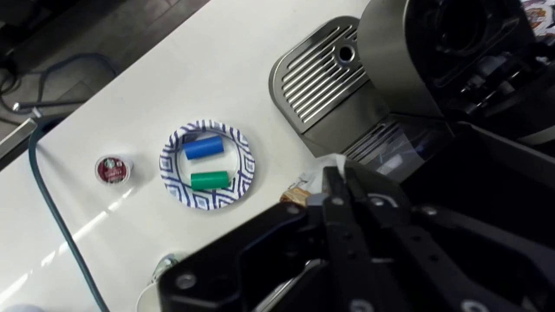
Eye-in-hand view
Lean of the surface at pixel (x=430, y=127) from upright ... 1 deg
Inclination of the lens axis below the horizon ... 74 deg
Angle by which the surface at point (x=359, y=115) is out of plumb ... 78 deg
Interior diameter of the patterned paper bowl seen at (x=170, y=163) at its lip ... 13.5 centimeters
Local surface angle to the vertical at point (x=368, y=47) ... 0 deg
